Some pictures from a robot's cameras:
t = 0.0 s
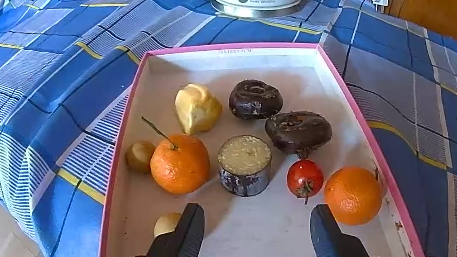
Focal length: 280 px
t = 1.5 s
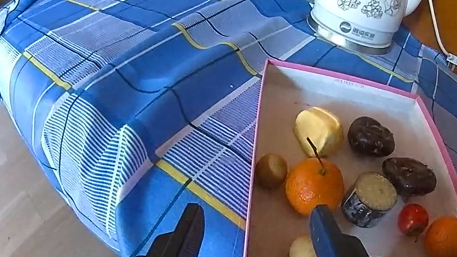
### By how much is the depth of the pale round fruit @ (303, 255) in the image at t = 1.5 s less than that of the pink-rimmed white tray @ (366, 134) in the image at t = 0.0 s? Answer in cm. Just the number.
5.1

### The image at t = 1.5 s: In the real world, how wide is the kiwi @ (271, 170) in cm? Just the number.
2.2

